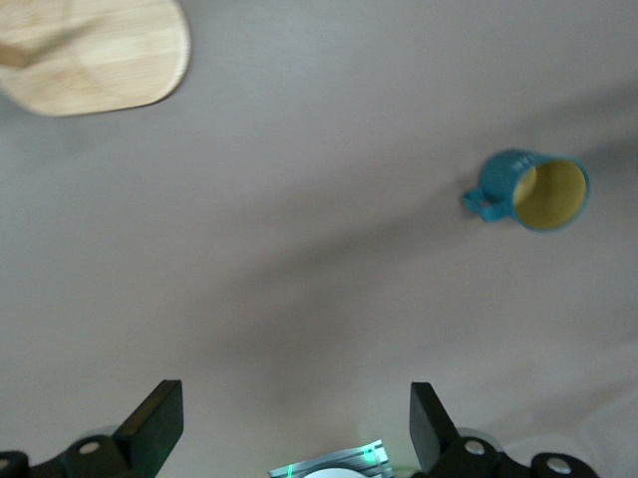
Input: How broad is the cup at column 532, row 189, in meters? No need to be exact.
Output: Looks like 0.08 meters.
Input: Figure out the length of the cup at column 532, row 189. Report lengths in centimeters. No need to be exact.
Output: I'd guess 12 centimeters.
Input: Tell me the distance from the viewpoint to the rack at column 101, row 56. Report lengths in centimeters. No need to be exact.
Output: Estimated at 42 centimeters.
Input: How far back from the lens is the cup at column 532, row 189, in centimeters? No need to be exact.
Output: Maybe 47 centimeters.
